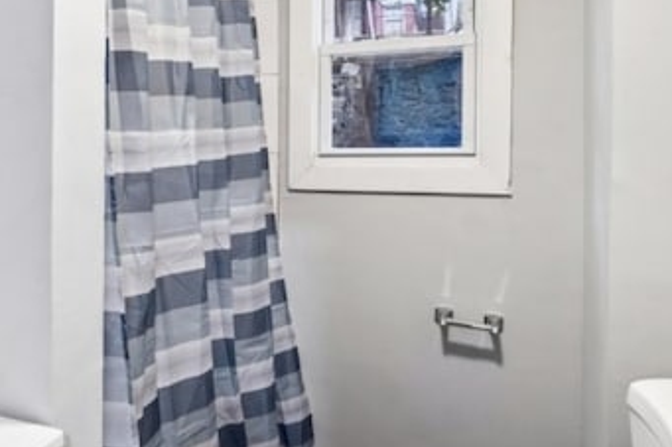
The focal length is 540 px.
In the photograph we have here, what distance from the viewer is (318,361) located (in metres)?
2.02

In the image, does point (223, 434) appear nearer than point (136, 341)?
No

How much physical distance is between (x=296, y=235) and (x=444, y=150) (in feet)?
1.90

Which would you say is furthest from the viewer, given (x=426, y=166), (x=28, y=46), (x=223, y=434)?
(x=426, y=166)

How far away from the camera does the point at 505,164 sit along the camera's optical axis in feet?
5.83

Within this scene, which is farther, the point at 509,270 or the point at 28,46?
the point at 509,270

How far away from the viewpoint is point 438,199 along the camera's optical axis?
185 cm

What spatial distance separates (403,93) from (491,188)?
42 centimetres

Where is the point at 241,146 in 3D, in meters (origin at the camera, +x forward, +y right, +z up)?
(1.62, -0.29, 0.24)

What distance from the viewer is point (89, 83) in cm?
85

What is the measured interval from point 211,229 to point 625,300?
983 millimetres

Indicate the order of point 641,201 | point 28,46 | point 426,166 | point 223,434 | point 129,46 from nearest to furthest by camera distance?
point 28,46
point 129,46
point 641,201
point 223,434
point 426,166

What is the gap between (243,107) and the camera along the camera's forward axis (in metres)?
1.61

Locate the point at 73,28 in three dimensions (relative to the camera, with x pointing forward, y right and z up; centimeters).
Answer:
(79, -42, 31)

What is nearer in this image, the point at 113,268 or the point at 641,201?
the point at 113,268

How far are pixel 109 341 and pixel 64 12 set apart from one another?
2.11ft

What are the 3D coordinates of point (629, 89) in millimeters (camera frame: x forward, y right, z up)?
(1292, 624, 302)

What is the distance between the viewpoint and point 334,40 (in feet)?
6.26

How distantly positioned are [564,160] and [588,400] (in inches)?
26.1

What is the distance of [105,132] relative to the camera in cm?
100

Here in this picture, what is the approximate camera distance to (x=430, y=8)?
184cm

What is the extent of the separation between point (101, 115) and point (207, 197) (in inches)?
22.8

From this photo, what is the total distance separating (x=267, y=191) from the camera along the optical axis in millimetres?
1777
